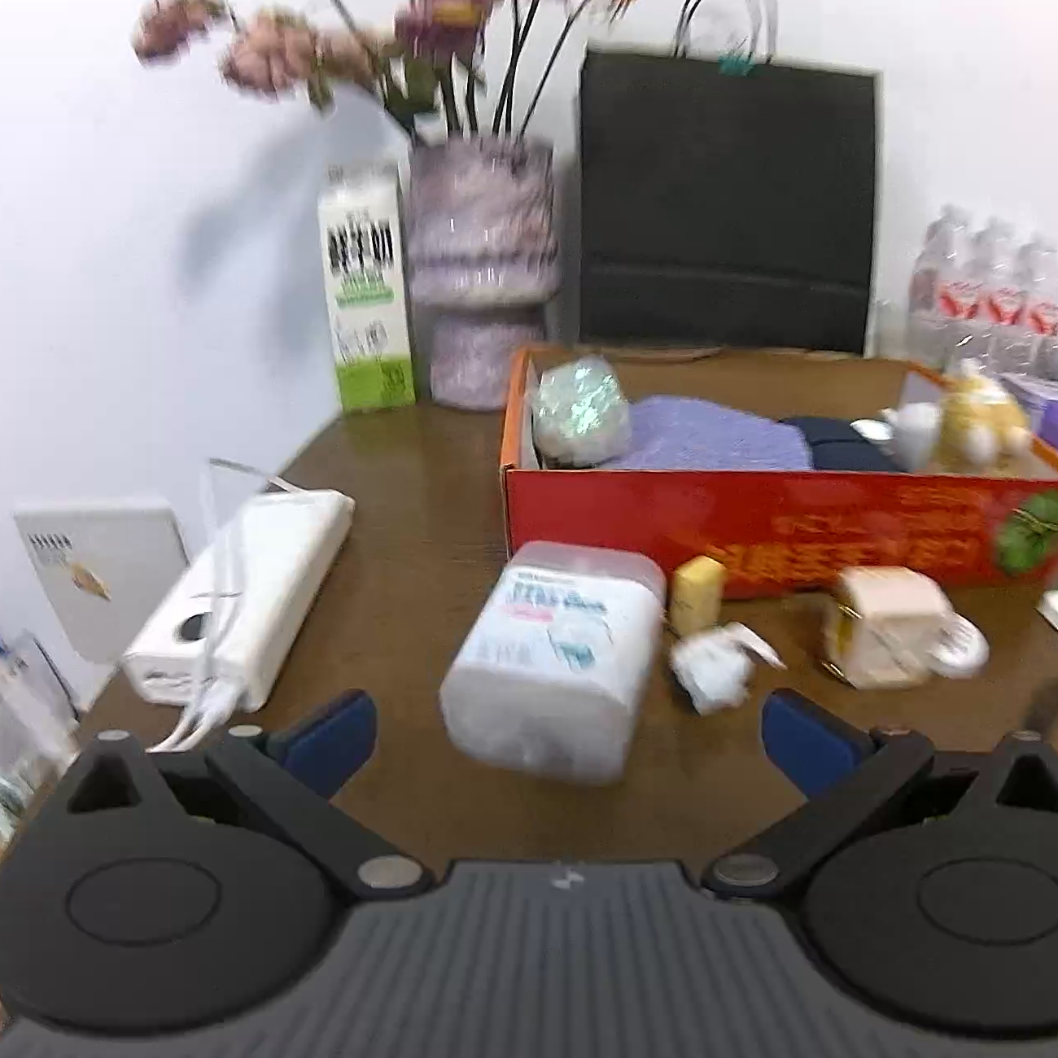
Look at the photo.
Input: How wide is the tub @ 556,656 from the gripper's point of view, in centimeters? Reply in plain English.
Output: Width-wise, the tub @ 556,656 comes in at 6.2 centimeters.
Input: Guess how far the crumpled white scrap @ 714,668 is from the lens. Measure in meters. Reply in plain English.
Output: The crumpled white scrap @ 714,668 lies at roughly 0.212 meters from the camera.
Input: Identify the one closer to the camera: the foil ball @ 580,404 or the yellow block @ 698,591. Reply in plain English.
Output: Comparing the foil ball @ 580,404 and the yellow block @ 698,591, the smaller distance from the camera belongs to the yellow block.
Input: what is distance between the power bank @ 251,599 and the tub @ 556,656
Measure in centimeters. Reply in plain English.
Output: The actual distance between the power bank @ 251,599 and the tub @ 556,656 is close to 14.3 centimeters.
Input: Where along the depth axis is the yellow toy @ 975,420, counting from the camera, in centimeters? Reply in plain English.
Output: The z-distance from the camera to the yellow toy @ 975,420 is 26.9 centimeters.
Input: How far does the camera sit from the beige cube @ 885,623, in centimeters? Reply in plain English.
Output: Looking through the camera, the beige cube @ 885,623 is about 21.2 centimeters away.
